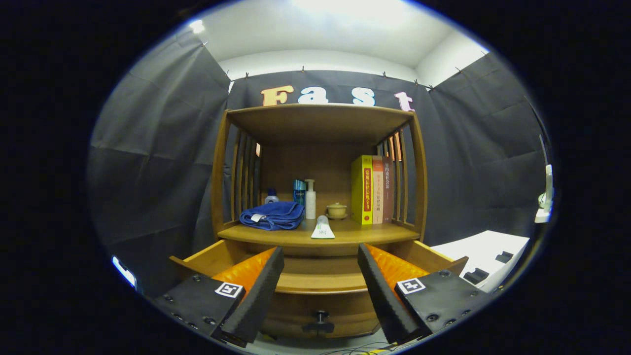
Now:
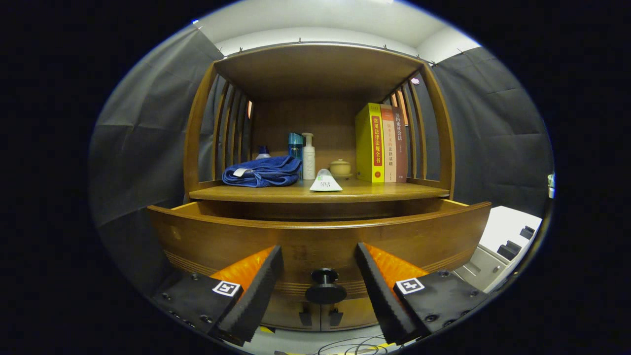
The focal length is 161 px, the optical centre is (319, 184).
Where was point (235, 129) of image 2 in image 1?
[248, 173]
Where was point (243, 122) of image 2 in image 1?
[254, 164]
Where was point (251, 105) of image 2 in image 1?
[259, 147]
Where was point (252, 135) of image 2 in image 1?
[261, 175]
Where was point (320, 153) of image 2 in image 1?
[320, 196]
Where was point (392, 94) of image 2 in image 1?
[385, 141]
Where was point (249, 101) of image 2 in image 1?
[257, 144]
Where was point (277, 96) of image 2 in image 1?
[283, 142]
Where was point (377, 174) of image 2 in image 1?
[366, 218]
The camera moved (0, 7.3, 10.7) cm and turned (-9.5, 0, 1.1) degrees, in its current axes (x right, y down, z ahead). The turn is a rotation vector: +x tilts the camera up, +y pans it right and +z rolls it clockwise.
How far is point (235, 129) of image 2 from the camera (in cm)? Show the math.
Same point in image 1: (248, 173)
Lens distortion: too large to triangulate
Depth: about 43.9 cm
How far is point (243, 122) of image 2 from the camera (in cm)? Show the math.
Same point in image 1: (254, 164)
Lens distortion: too large to triangulate
Depth: about 49.1 cm
